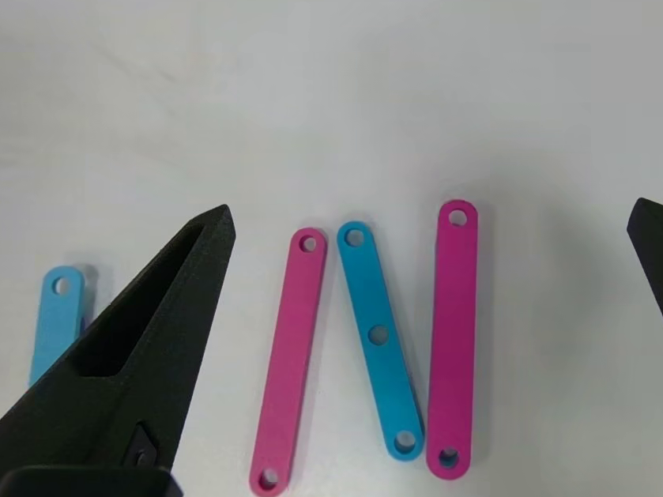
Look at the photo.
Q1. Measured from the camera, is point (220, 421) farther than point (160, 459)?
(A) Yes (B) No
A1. A

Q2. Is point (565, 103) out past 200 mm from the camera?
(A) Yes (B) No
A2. A

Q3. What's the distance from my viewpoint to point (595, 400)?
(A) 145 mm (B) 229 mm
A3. B

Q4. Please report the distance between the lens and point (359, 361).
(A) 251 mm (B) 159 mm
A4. A

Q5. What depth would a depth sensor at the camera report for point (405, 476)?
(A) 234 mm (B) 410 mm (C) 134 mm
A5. A

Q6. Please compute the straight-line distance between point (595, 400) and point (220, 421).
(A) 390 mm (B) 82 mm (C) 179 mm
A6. C

